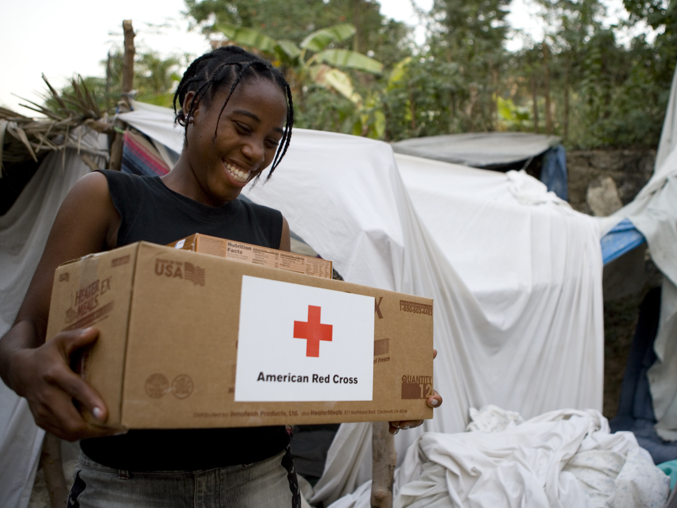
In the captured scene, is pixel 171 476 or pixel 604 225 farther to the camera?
pixel 604 225

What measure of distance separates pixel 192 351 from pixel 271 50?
7005 mm

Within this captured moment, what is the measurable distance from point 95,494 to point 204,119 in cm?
70

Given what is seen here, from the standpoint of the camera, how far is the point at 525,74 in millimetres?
6956

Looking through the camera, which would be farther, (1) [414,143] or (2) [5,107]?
(1) [414,143]

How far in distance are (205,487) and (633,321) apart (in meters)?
4.82

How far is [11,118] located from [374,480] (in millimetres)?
2186

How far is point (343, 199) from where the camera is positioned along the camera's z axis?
2291 millimetres

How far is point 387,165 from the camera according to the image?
2515 millimetres

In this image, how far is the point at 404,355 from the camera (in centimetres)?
104

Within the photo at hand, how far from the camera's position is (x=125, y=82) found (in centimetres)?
288

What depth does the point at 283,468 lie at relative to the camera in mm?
1135

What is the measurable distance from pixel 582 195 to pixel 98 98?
4487 millimetres

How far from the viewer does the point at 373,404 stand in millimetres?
979

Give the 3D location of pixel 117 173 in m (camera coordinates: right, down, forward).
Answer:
(-0.39, -0.14, 1.02)

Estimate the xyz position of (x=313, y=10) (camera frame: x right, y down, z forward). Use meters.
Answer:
(-0.47, -4.69, 10.84)

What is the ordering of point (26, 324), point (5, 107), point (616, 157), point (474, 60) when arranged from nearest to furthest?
point (26, 324) → point (5, 107) → point (616, 157) → point (474, 60)

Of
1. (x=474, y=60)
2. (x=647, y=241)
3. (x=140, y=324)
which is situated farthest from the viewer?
(x=474, y=60)

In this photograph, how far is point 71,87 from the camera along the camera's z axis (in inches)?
113

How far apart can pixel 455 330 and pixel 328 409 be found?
1814 mm

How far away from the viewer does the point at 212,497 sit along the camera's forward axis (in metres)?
1.00

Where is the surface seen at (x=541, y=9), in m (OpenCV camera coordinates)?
(2.53, -3.04, 6.81)

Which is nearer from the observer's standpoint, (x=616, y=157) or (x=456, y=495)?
(x=456, y=495)
